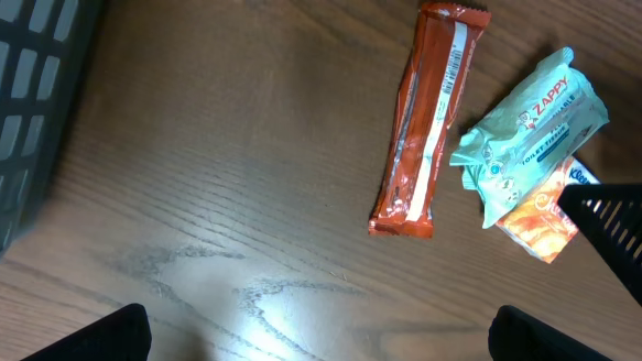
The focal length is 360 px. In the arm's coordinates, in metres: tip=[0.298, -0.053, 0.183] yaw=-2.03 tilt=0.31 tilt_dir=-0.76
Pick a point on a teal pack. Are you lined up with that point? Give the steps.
Teal pack: at (550, 116)
Going straight down, the gripper lands at: (294, 202)
Gap right in the picture ≈ 0.180 m
Gap up in the picture ≈ 0.069 m
Picture right, in the arm's axes = (cos(yaw), sin(yaw)) = (cos(-2.03), sin(-2.03)) = (-0.443, -0.896)
Picture up, in the arm's axes = (-sin(yaw), cos(yaw)) = (0.896, -0.443)
Move = gap right * picture right + gap up * picture up = 0.180 * (-0.443, -0.896) + 0.069 * (0.896, -0.443) = (-0.018, -0.192) m
New position = tip + move = (0.298, -0.053) + (-0.018, -0.192) = (0.280, -0.245) m
Distance to move = sqrt((-0.018)^2 + (-0.192)^2) = 0.193 m
Lined up (within 0.02 m)? 0.193 >= 0.02, so no
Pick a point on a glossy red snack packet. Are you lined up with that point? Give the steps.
Glossy red snack packet: at (452, 23)
Going straight down, the gripper lands at: (294, 202)
Gap right in the picture ≈ 0.111 m
Gap up in the picture ≈ 0.133 m
Picture right, in the arm's axes = (cos(yaw), sin(yaw)) = (cos(-2.03), sin(-2.03)) = (-0.443, -0.896)
Picture up, in the arm's axes = (-sin(yaw), cos(yaw)) = (0.896, -0.443)
Move = gap right * picture right + gap up * picture up = 0.111 * (-0.443, -0.896) + 0.133 * (0.896, -0.443) = (0.070, -0.158) m
New position = tip + move = (0.298, -0.053) + (0.070, -0.158) = (0.368, -0.211) m
Distance to move = sqrt(0.070^2 + (-0.158)^2) = 0.173 m
Lined up (within 0.02 m)? 0.173 >= 0.02, so no
